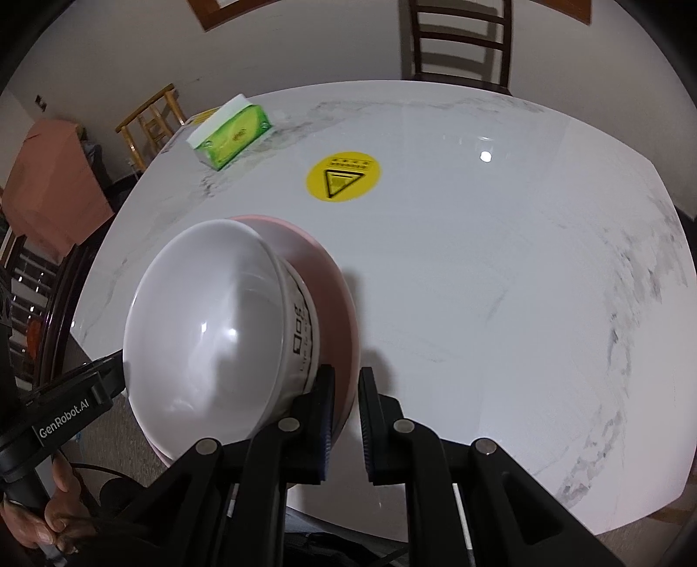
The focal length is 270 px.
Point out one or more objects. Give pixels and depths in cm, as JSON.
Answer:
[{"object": "pink bowl", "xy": [336, 279], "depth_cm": 13.1}, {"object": "white bowl", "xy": [209, 323], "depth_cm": 15.4}]

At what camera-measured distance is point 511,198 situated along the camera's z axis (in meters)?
0.260

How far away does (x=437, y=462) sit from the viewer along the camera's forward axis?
0.060 metres

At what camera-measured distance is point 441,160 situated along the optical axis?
0.985 feet

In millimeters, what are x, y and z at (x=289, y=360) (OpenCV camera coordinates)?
(-20, 21, 95)

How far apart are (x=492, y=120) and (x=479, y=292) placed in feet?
1.058

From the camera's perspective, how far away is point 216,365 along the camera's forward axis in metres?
0.152

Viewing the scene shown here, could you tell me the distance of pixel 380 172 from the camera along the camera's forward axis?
311 mm

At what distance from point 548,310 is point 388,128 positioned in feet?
1.091

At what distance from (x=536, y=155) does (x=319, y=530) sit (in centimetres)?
55.6

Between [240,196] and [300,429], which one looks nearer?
[300,429]

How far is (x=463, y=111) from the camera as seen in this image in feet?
1.100

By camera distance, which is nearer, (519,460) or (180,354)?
(180,354)

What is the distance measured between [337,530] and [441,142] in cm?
48.4

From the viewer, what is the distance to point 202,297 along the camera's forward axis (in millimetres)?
149

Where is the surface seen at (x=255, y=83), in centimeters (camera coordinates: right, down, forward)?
(-41.0, -100.9, 88.3)

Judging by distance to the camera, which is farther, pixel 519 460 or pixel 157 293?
pixel 519 460

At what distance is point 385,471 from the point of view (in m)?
0.065
